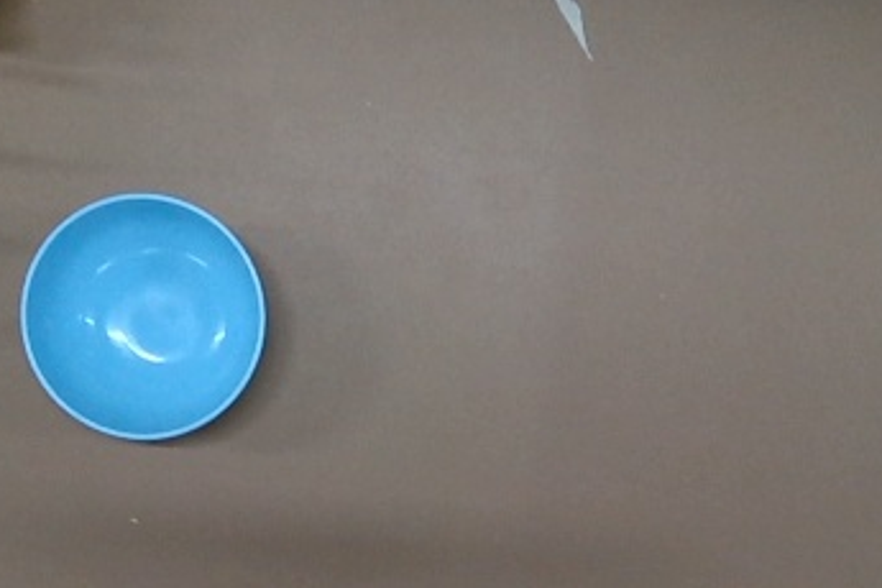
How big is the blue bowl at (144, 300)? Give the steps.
Real span ≈ 13.6 cm
Edge pixels: (143, 195), (143, 438)
Span in the image = 438 - 195 = 243 px
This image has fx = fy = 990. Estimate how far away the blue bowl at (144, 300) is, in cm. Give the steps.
Depth = focal length · real span / span in the image = 990 · 13.6 / 243 = 55.4 cm
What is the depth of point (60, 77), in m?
0.586
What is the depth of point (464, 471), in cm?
59.8
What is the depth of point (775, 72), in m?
0.582
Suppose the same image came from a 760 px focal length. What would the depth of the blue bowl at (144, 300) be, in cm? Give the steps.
Depth = focal length · real span / span in the image = 760 · 13.6 / 243 = 42.5 cm
